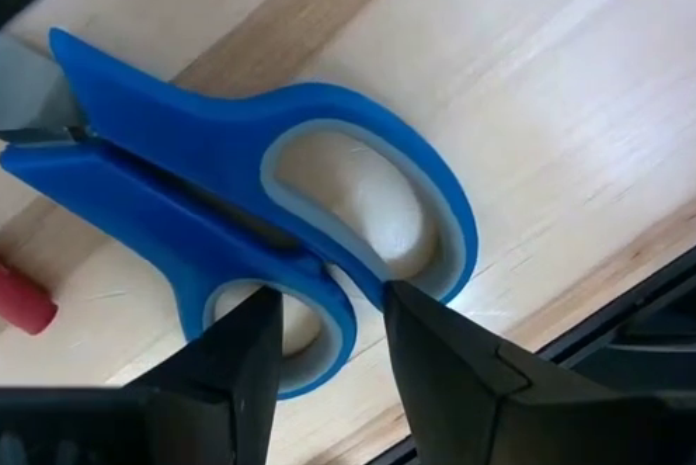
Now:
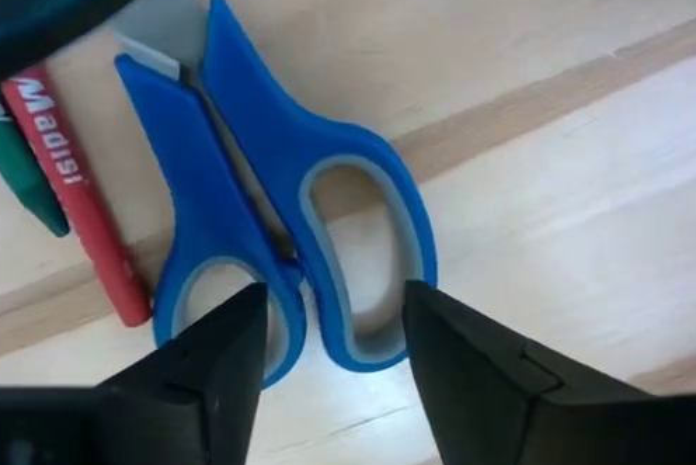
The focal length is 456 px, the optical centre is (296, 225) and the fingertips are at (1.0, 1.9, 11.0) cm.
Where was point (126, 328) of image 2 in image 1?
[32, 335]
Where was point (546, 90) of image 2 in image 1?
out of view
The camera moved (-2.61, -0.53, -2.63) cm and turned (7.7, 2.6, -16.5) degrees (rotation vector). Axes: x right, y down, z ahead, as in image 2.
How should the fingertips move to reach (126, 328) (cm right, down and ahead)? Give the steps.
In image 1: (32, 335)
Lens distortion: small
Without the rotation = (32, 335) rotated by (-7.7, -2.6, 16.5) degrees = (-36, 317)
Parallax in x = -36 - 126 = -162 px
Pixels from centre = -36 - 296 = -332 px
Depth = (focal length · move right - pixels from centre · move ahead) / parallax = (456 · (-2.61) - (-332) · (-2.63)) / (-162) = (-1190.16 - 873.16) / (-162) = -2063.32 / (-162) = 12.7 cm
Right of the camera = (x - centre x) · depth / focal length = (126 - 296) · 12.7 / 456 = -4.7 cm
Down from the camera = (y - centre y) · depth / focal length = (328 - 225) · 12.7 / 456 = 2.9 cm
Offset = (right, down, depth) - fingertips = (-4.7, 2.9, 12.7) - (1.0, 1.9, 11.0) = (-5.7, 1.0, 1.7) cm
Would the fingertips close on that exact spot? no
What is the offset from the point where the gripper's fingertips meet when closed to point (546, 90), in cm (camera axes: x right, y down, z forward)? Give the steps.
In image 1: out of view, so can't triangulate
Depth by eye ≈ 10.9 cm
Right of the camera = (x - centre x) · depth / focal length = (546 - 296) · 10.9 / 456 = 6.0 cm
Down from the camera = (y - centre y) · depth / focal length = (90 - 225) · 10.9 / 456 = -3.2 cm
Offset = (right, down, depth) - fingertips = (6.0, -3.2, 10.9) - (1.0, 1.9, 11.0) = (5.0, -5.1, -0.1) cm
Would the fingertips close on that exact spot? no
